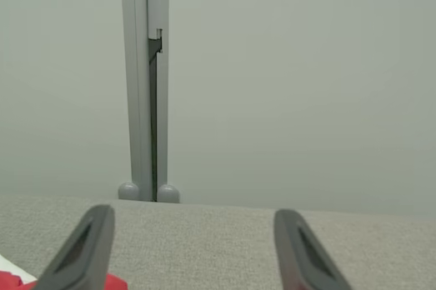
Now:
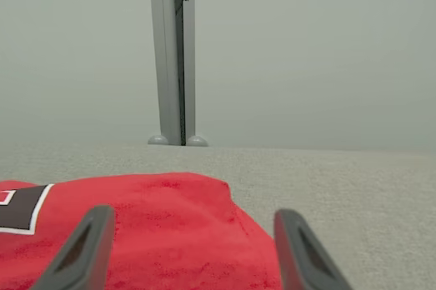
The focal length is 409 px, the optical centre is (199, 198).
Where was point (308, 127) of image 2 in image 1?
[279, 177]
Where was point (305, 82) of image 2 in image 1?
[277, 134]
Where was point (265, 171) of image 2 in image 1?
[232, 235]
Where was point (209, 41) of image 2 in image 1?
[182, 91]
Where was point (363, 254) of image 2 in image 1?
out of view
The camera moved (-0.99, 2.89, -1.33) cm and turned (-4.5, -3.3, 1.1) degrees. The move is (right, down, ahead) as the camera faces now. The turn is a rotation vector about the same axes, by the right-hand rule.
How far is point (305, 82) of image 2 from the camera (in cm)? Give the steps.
In image 1: (277, 134)
Lens distortion: small
Without the rotation = (277, 134) rotated by (4.5, 3.3, -1.1) degrees = (302, 98)
Shift in y = 98 - 82 = 16 px
Pixels from centre = 98 - 198 = -100 px
Depth = (focal length * move down - pixels from centre * move ahead) / shift = (409 * 2.89 - (-100) * (-1.33)) / 16 = (1182.01 - 133) / 16 = 1049.01 / 16 = 65.6 cm
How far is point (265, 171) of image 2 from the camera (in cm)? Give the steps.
In image 1: (232, 235)
Lens distortion: small
Without the rotation = (232, 235) rotated by (4.5, 3.3, -1.1) degrees = (256, 202)
Shift in y = 202 - 171 = 31 px
Pixels from centre = 202 - 198 = 4 px
Depth = (focal length * move down - pixels from centre * move ahead) / shift = (409 * 2.89 - 4 * (-1.33)) / 31 = (1182.01 - (-5.32)) / 31 = 1187.33 / 31 = 38.3 cm
